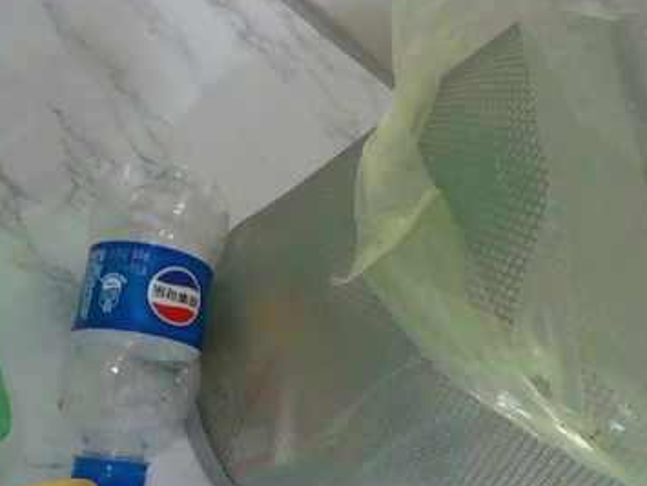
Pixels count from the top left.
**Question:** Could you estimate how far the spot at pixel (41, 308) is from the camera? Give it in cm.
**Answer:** Approximately 35.1 cm

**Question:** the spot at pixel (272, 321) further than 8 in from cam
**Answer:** Yes

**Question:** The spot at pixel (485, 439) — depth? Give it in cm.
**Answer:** Approximately 23.5 cm

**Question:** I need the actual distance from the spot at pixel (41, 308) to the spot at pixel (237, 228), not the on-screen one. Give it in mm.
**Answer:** Approximately 104 mm

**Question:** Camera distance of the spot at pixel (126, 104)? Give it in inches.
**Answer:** Approximately 16.7 in

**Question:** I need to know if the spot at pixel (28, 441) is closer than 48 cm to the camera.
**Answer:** Yes

